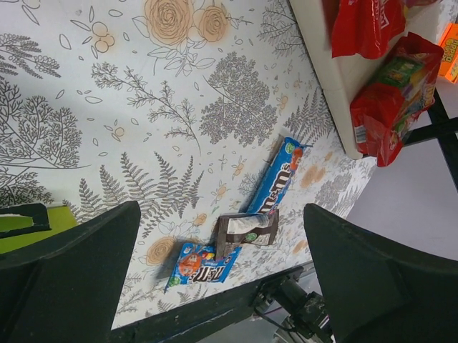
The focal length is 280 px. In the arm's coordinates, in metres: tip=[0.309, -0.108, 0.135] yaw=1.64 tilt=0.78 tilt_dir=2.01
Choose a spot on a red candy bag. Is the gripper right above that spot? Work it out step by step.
Red candy bag: pixel (366, 24)
Going straight down, the gripper lands at: (121, 133)
Error right in the image: about 0.214 m
Error up in the image: about 0.066 m
Image right, in the arm's axes = (cos(yaw), sin(yaw)) = (cos(1.64), sin(1.64)) = (-0.069, 0.998)
Image up, in the arm's axes = (-sin(yaw), cos(yaw)) = (-0.998, -0.069)
Move = error right * image right + error up * image up = 0.214 * (-0.069, 0.998) + 0.066 * (-0.998, -0.069) = (-0.081, 0.209) m
Target = tip + move = (0.309, -0.108) + (-0.081, 0.209) = (0.228, 0.101) m
Distance to move = sqrt((-0.081)^2 + 0.209^2) = 0.224 m
Lined up (within 0.02 m)? 0.224 >= 0.02, so no
